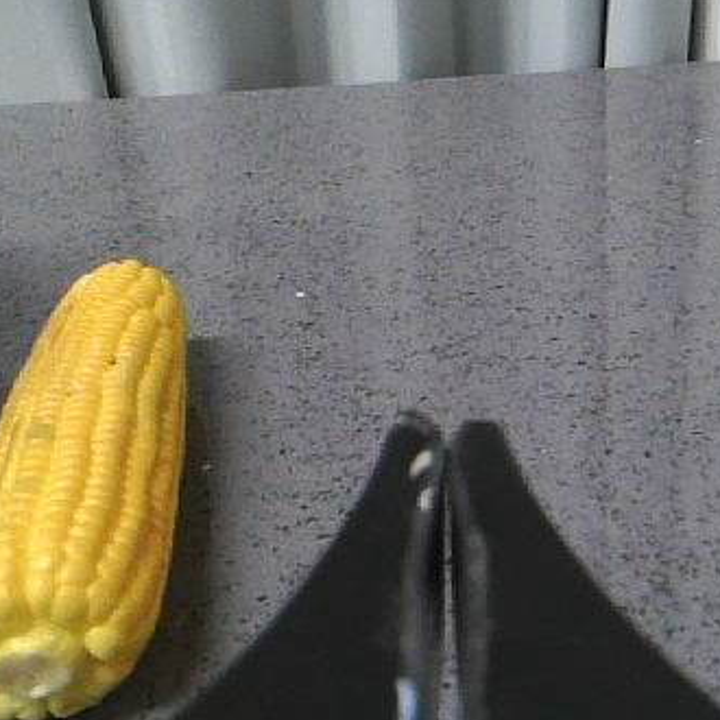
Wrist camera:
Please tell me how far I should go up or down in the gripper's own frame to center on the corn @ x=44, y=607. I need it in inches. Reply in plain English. The tool-frame vertical offset from the gripper line to the corn comes out to 3.4 inches down.
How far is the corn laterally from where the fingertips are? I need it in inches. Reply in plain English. The lateral shift required before the jaws line up with the corn is 3.3 inches to the left.
